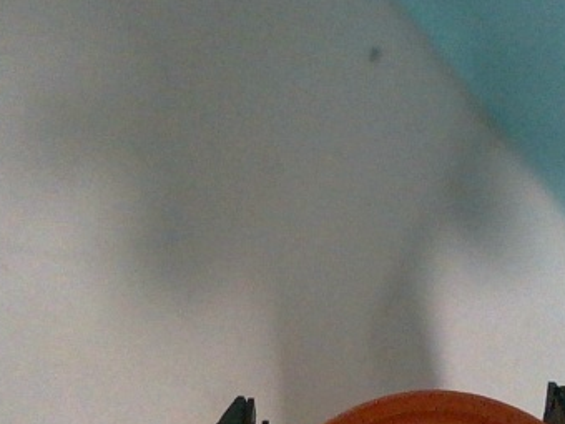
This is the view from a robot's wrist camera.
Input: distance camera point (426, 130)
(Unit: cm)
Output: 20.8 cm.
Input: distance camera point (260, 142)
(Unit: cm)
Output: 20.7 cm.
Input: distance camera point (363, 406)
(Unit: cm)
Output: 7.7 cm.
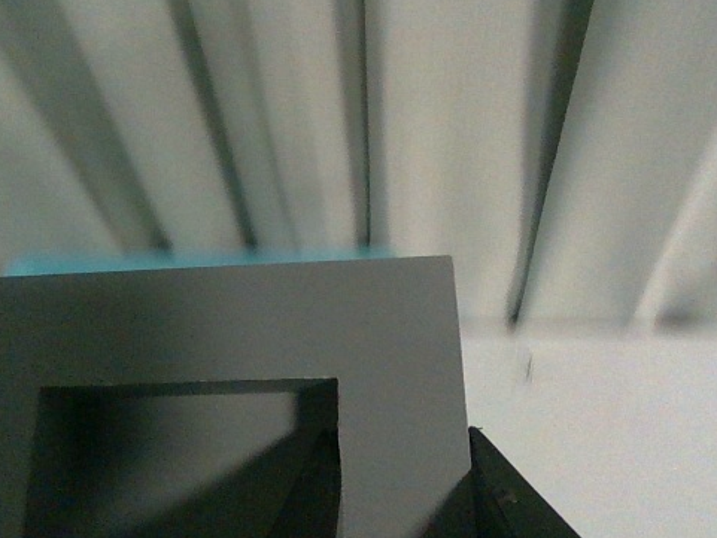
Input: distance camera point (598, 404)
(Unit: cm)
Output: 42.6 cm.
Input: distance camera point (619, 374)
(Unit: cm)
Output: 44.0 cm.
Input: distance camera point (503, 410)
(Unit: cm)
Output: 43.1 cm.
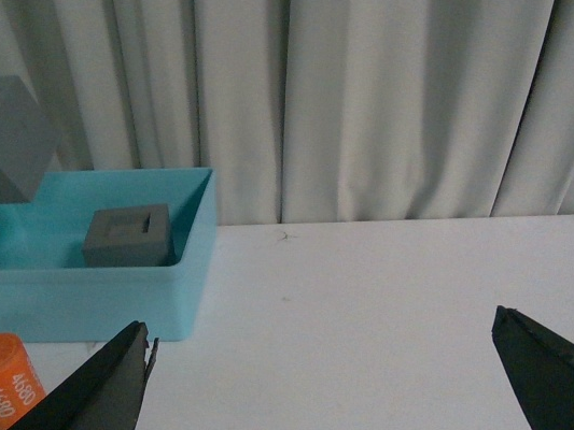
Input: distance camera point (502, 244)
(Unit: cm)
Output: 62.5 cm.
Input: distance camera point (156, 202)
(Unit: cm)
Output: 60.6 cm.
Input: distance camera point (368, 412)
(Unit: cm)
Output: 38.6 cm.
